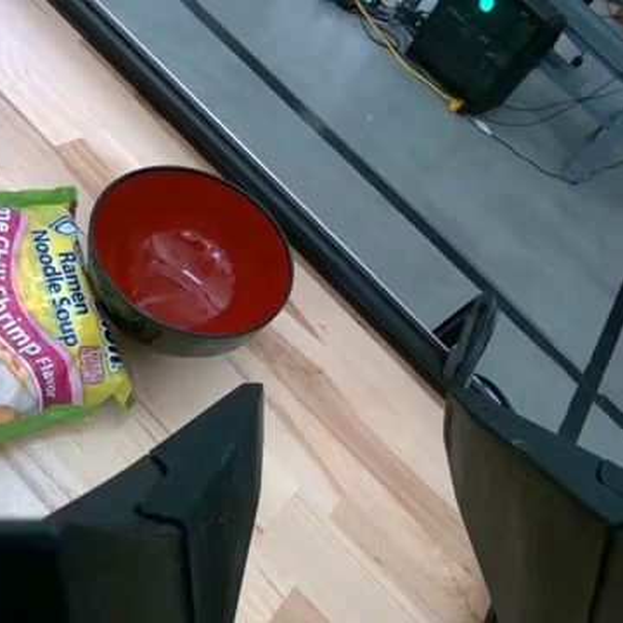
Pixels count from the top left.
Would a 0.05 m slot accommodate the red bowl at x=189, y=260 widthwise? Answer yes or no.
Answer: no
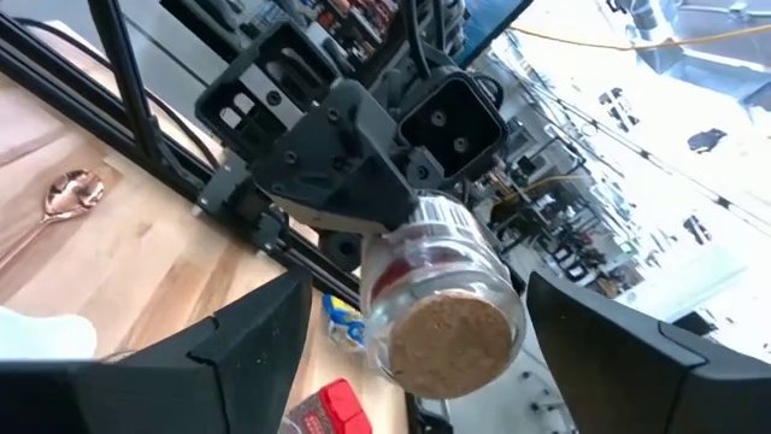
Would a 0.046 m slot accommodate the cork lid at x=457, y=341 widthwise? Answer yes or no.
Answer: yes
